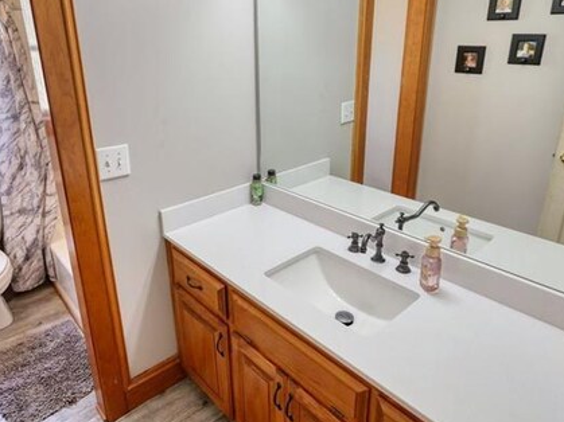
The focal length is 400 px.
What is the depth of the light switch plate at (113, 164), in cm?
149.6
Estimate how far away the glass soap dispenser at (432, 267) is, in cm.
124.8
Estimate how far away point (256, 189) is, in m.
1.938
